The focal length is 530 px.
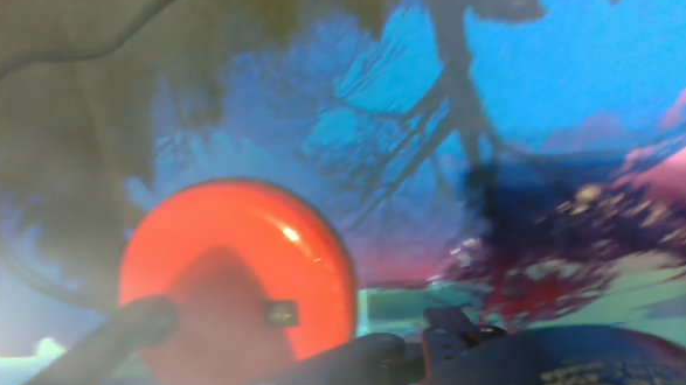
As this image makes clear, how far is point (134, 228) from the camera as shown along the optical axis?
12.75 inches

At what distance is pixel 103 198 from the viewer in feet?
1.067

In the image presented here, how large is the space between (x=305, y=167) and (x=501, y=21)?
0.122 m

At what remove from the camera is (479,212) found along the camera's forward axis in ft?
0.868

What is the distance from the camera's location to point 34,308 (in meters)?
0.360

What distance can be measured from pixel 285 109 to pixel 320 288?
97 millimetres

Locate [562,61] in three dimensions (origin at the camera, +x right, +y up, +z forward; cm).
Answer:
(10.0, 6.0, 23.9)

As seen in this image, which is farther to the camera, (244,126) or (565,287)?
(244,126)

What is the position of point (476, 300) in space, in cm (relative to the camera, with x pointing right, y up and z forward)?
(7.0, -5.7, 27.5)

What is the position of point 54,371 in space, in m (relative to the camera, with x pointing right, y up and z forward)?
(-0.123, -0.076, 0.228)

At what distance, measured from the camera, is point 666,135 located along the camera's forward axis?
0.234 meters

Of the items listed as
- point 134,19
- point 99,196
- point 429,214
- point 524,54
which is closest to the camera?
point 524,54

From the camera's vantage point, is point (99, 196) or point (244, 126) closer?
point (244, 126)

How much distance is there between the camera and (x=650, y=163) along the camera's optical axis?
238 millimetres

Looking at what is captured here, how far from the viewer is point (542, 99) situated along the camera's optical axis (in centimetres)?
24.5

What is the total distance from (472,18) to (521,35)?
24 millimetres

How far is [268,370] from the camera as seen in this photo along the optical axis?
290 millimetres

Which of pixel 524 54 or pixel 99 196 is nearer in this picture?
pixel 524 54

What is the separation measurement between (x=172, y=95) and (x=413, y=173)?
141 mm

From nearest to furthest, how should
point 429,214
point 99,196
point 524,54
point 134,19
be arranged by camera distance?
point 524,54, point 429,214, point 134,19, point 99,196

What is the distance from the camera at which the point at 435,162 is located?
26.5 cm

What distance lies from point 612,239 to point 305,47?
17.8cm

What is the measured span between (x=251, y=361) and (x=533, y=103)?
0.199 meters
